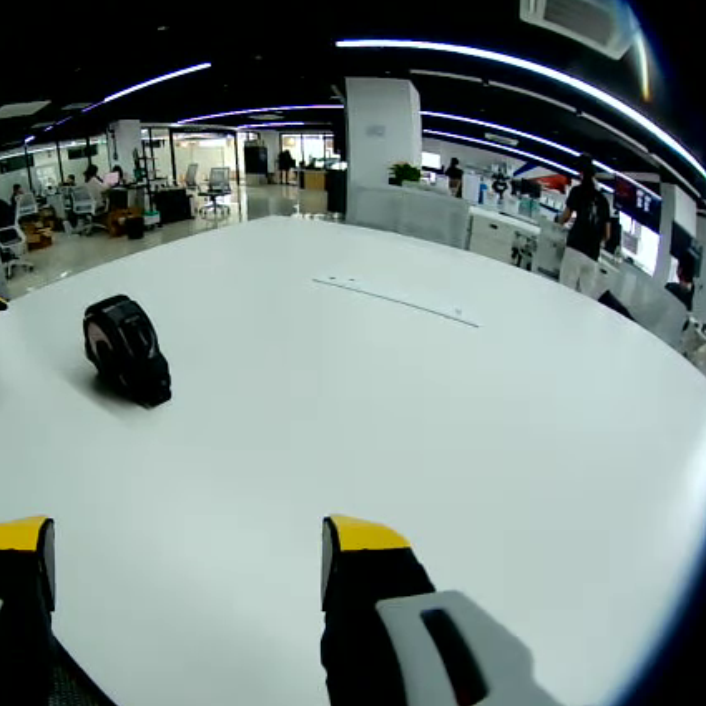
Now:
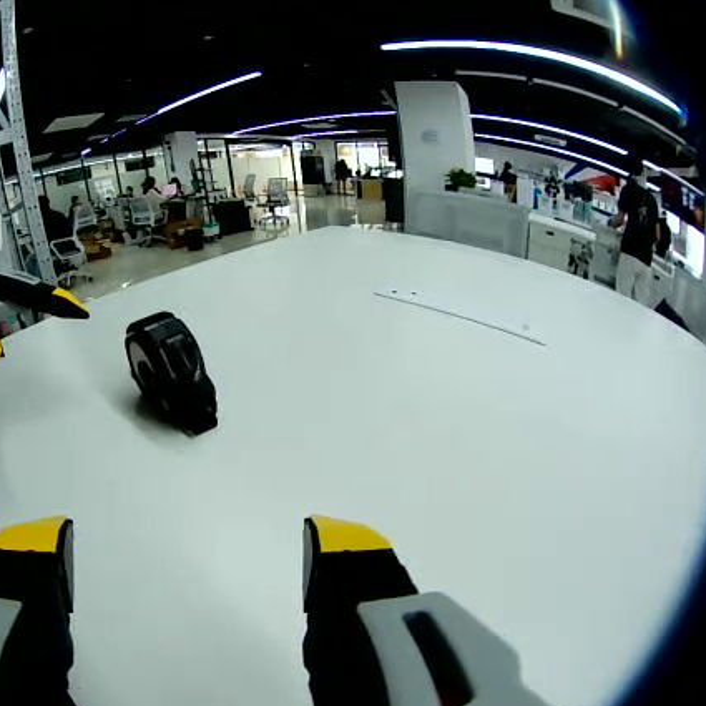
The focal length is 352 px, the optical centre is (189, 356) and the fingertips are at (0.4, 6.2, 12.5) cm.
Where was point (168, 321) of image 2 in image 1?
[124, 303]
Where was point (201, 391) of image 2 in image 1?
[156, 367]
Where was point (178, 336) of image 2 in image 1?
[134, 317]
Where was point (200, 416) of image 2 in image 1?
[155, 390]
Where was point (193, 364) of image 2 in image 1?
[149, 342]
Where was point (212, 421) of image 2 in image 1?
[167, 394]
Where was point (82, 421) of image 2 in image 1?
[41, 399]
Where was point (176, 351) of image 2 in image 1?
[134, 330]
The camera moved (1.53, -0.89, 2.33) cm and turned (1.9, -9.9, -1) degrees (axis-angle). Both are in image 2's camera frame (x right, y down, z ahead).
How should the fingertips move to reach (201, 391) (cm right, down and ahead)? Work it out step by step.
In image 1: (156, 367)
Lens distortion: small
Without the rotation = (156, 367) rotated by (-1.9, 9.9, 1) degrees = (217, 379)
Disparity in x = 217 − 201 = 16 px
Pixels from centre = 217 − 189 = 28 px
Depth = (focal length × move right − pixels from centre × move ahead) ÷ disparity = (352 × 1.53 − 28 × 2.33) ÷ 16 = (538.56 − 65.24) ÷ 16 = 473.32 ÷ 16 = 29.6 cm
Right of the camera = (x − centre x) × depth ÷ focal length = (201 − 189) × 29.6 ÷ 352 = 1.0 cm
Down from the camera = (y − centre y) × depth ÷ focal length = (391 − 356) × 29.6 ÷ 352 = 2.9 cm
Offset = (right, down, depth) − fingertips = (1.0, 2.9, 29.6) − (0.4, 6.2, 12.5) = (0.6, -3.3, 17.1) cm
Is that point where the fingertips would close? no
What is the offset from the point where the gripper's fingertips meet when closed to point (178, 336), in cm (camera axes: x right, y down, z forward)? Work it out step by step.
In image 1: (134, 317)
Lens distortion: small
Without the rotation = (134, 317) rotated by (-1.9, 9.9, 1) degrees = (196, 329)
Disparity in x = 196 − 178 = 18 px
Pixels from centre = 196 − 189 = 7 px
Depth = (focal length × move right − pixels from centre × move ahead) ÷ disparity = (352 × 1.53 − 7 × 2.33) ÷ 18 = (538.56 − 16.31) ÷ 18 = 522.25 ÷ 18 = 29.0 cm
Right of the camera = (x − centre x) × depth ÷ focal length = (178 − 189) × 29.0 ÷ 352 = -0.9 cm
Down from the camera = (y − centre y) × depth ÷ focal length = (336 − 356) × 29.0 ÷ 352 = -1.6 cm
Offset = (right, down, depth) − fingertips = (-0.9, -1.6, 29.0) − (0.4, 6.2, 12.5) = (-1.3, -7.8, 16.5) cm
Is that point where the fingertips would close? no
